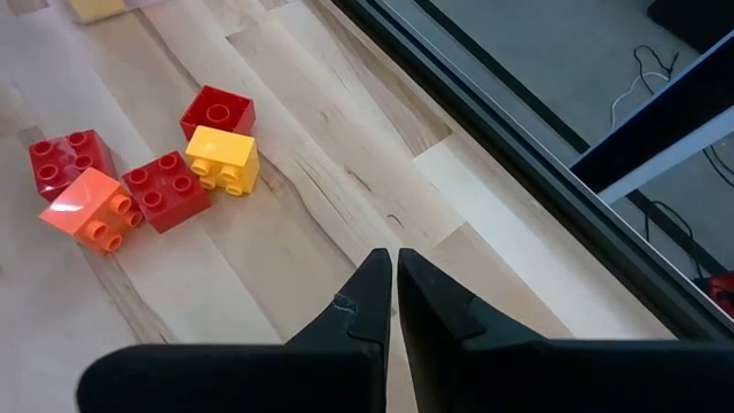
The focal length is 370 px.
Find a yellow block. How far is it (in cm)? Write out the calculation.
Location: (220, 150)
Edges: (186, 152), (258, 170)
Size in the image = sqrt((258 - 186)^2 + (170 - 152)^2) = 74 px
Physical size ≈ 3.9 cm
Depth = focal length * physical size / size in the image = 370 * 3.9 / 74 = 19.5 cm
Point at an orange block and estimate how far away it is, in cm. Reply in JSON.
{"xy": [93, 212], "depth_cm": 17.4}
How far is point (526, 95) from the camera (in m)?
1.511
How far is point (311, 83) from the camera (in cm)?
27.0
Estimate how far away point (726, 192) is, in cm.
142.8
